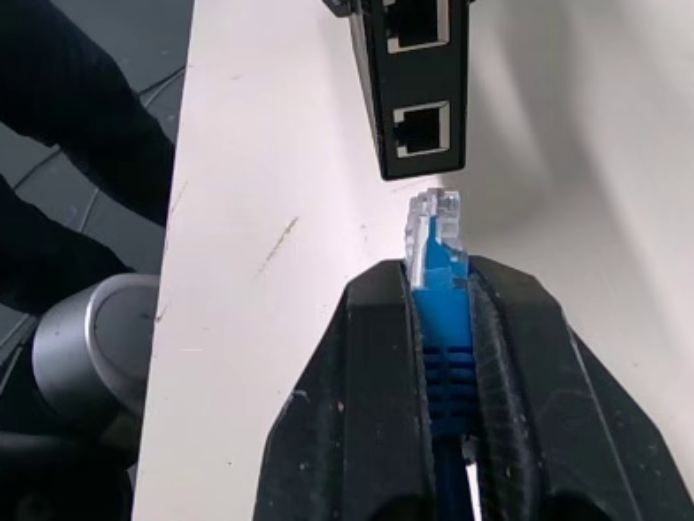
1. I'd like the distance from the camera to the spot at (457, 348). [millimetres]
83
2. how far is the spot at (18, 284) from the spot at (289, 420) in real life
[millimetres]
870
3. What is the distance between the camera and the spot at (392, 48)? [millimetres]
123
